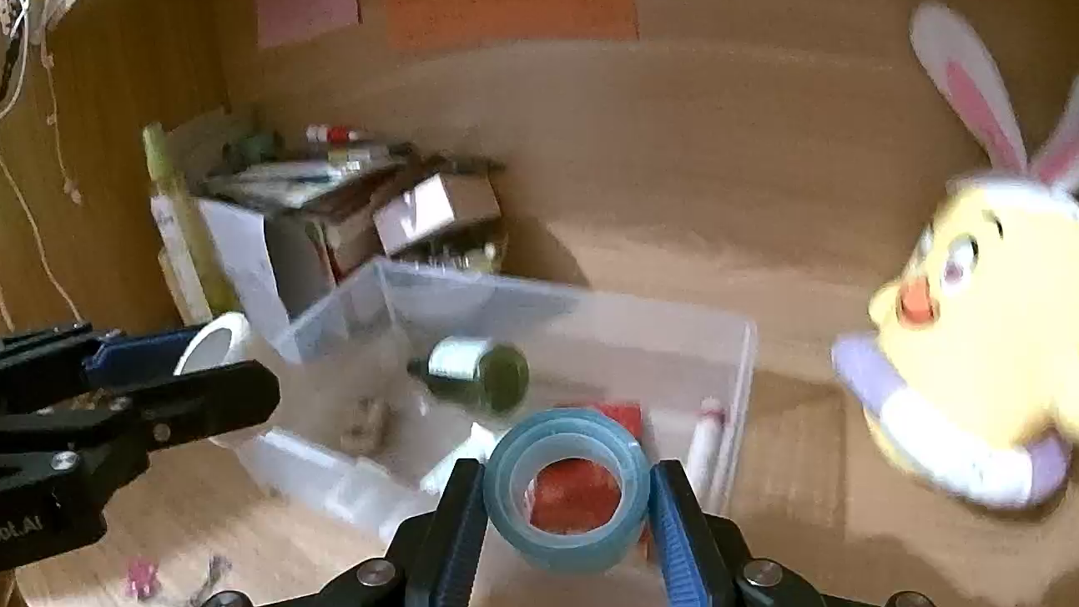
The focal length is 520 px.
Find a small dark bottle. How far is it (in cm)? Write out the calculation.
Location: (482, 371)
Opposite edges: (462, 408), (475, 338)
Size in pixels = √((475 − 462)² + (408 − 338)²) = 71 px
Physical size ≈ 4.2 cm
Distance = focal length × physical size / size in pixels = 520 × 4.2 / 71 = 30.8 cm
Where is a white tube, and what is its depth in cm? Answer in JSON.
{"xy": [703, 442], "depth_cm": 27.8}
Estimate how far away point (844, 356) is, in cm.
25.1
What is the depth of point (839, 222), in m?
0.313
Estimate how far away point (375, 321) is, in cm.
35.6
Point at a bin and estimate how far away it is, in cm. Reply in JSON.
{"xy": [657, 313], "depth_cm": 28.3}
